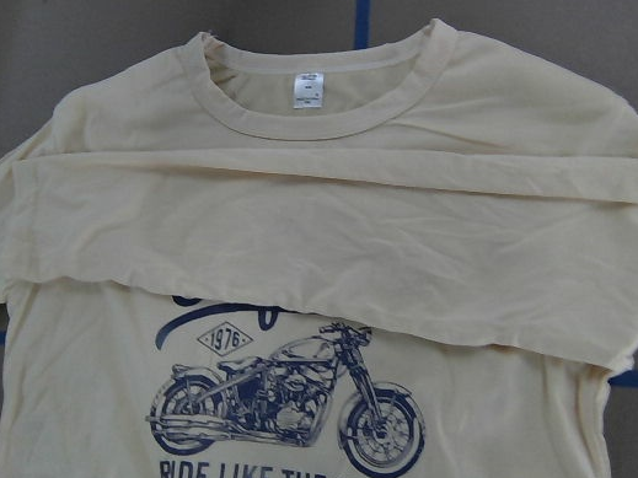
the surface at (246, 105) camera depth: 41.3 centimeters
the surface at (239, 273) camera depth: 37.9 centimeters
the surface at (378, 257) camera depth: 36.1 centimeters
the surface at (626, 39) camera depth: 36.0 centimeters
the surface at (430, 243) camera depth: 35.5 centimeters
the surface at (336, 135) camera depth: 38.9 centimeters
